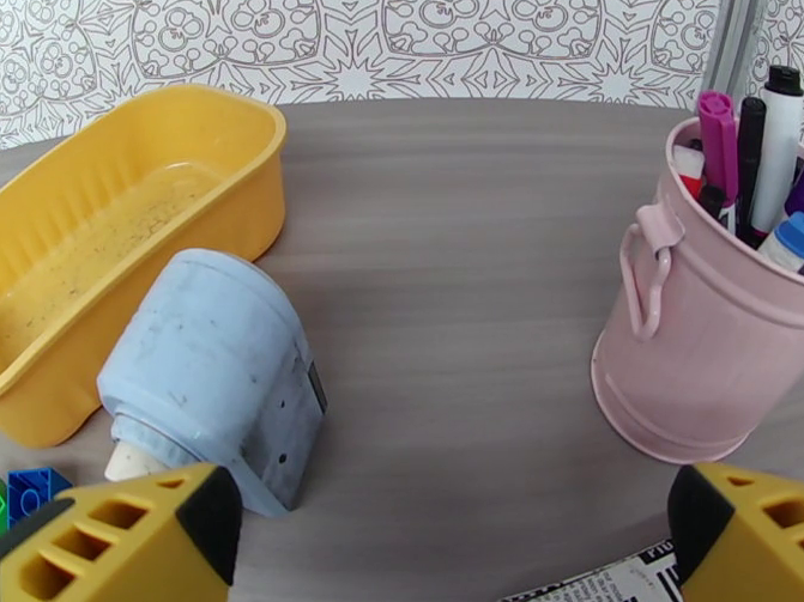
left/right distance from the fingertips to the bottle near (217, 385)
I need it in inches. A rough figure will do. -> 3 inches to the left
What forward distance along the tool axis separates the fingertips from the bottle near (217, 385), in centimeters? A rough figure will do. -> 3 centimeters
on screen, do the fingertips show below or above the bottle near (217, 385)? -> below
